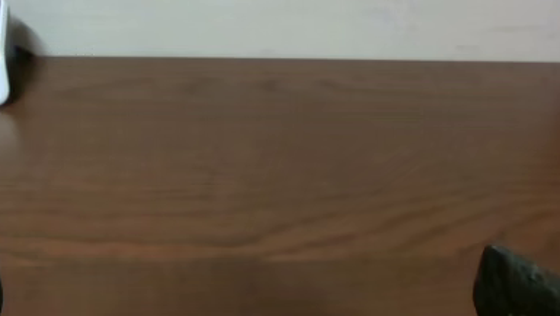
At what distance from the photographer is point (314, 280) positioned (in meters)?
0.32

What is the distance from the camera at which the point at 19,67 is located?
530 millimetres

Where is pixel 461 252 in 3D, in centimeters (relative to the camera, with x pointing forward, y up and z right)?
(35.4, -6.6, 12.7)

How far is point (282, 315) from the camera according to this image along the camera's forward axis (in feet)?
0.96

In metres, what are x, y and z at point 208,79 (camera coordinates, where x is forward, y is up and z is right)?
(0.547, 0.093, -0.085)

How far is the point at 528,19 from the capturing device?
25.14 inches

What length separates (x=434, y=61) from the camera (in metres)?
0.65

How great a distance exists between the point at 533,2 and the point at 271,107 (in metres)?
0.39

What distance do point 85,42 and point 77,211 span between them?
303 millimetres

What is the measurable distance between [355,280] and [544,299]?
24.6cm

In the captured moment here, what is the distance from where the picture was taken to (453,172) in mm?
437

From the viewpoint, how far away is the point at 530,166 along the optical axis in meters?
0.46

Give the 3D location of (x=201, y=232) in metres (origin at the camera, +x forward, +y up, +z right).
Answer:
(0.341, -0.053, -0.057)

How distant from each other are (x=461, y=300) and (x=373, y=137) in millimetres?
190

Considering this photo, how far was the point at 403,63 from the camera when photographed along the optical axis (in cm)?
63.4

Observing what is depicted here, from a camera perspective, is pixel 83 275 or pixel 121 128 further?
pixel 121 128

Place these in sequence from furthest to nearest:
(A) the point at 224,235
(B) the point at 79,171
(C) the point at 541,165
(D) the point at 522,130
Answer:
1. (D) the point at 522,130
2. (C) the point at 541,165
3. (B) the point at 79,171
4. (A) the point at 224,235

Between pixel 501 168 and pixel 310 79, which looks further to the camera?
pixel 310 79

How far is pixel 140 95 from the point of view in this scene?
0.50m

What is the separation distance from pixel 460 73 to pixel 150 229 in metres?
0.46

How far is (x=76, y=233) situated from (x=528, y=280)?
0.30m

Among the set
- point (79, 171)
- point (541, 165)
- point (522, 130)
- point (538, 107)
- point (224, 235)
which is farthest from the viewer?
point (538, 107)

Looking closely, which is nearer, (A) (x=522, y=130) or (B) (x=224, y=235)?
(B) (x=224, y=235)
